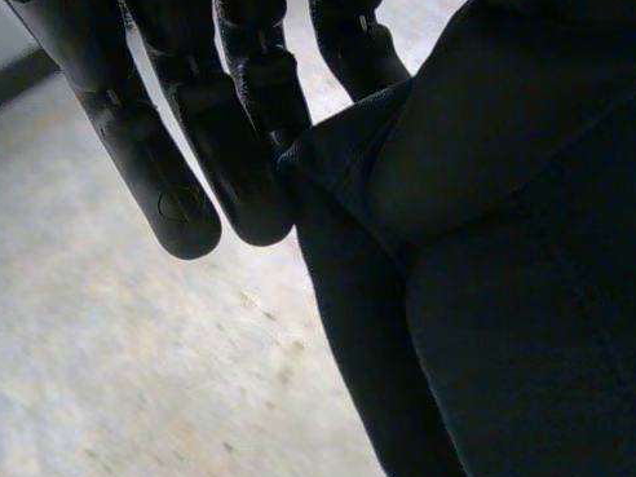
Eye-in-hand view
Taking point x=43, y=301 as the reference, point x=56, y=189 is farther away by 15.7 cm.
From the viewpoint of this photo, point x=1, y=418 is 70.1 cm away.
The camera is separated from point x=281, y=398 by 60.5 cm.
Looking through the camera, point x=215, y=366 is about 65.5 cm away.
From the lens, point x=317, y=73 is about 96.2 cm away.
